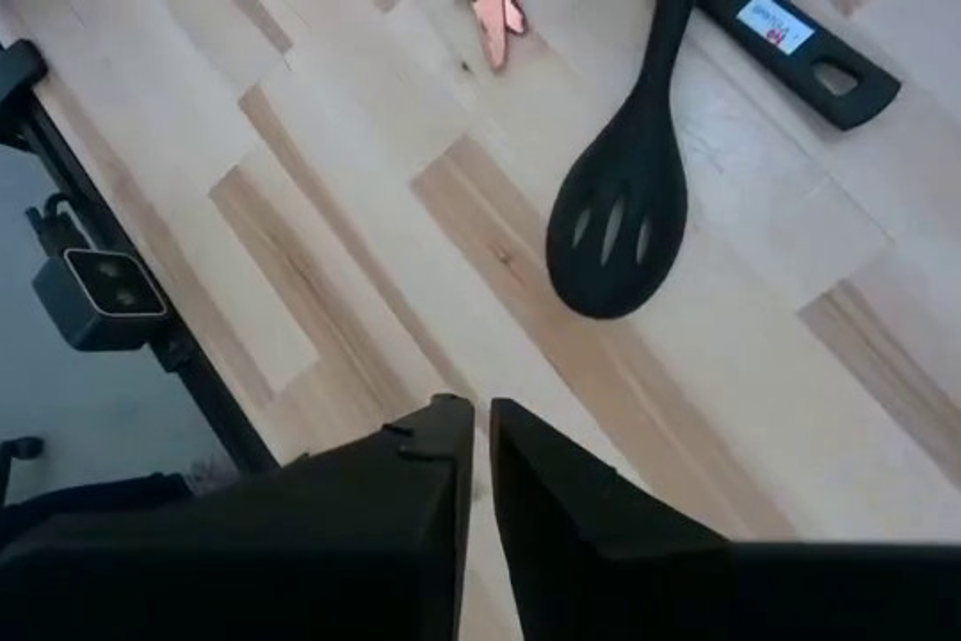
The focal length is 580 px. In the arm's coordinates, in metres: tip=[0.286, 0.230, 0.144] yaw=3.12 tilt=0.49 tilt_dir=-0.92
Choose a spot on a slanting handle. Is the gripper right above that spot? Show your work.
Slanting handle: at (771, 27)
Spot straight below the gripper: (485, 421)
Error right in the image ≈ 0.081 m
Error up in the image ≈ 0.139 m
Image right, in the arm's axes = (cos(yaw), sin(yaw)) = (cos(3.12), sin(3.12)) = (-1.000, 0.022)
Image up, in the arm's axes = (-sin(yaw), cos(yaw)) = (-0.022, -1.000)
Move = error right × image right + error up × image up = 0.081 × (-1.000, 0.022) + 0.139 × (-0.022, -1.000) = (-0.084, -0.137) m
Goal = tip + move = (0.286, 0.230) + (-0.084, -0.137) = (0.202, 0.093) m
Length of the move = √((-0.084)² + (-0.137)²) = 0.161 m
Lined up (within 0.02 m)? 0.161 ≥ 0.02, so no
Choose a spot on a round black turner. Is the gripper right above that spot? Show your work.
Round black turner: at (616, 225)
Spot straight below the gripper: (485, 421)
Error right in the image ≈ 0.023 m
Error up in the image ≈ 0.064 m
Image right, in the arm's axes = (cos(yaw), sin(yaw)) = (cos(3.12), sin(3.12)) = (-1.000, 0.022)
Image up, in the arm's axes = (-sin(yaw), cos(yaw)) = (-0.022, -1.000)
Move = error right × image right + error up × image up = 0.023 × (-1.000, 0.022) + 0.064 × (-0.022, -1.000) = (-0.024, -0.063) m
Goal = tip + move = (0.286, 0.230) + (-0.024, -0.063) = (0.262, 0.167) m
Length of the move = √((-0.024)² + (-0.063)²) = 0.067 m
Lined up (within 0.02 m)? 0.067 ≥ 0.02, so no
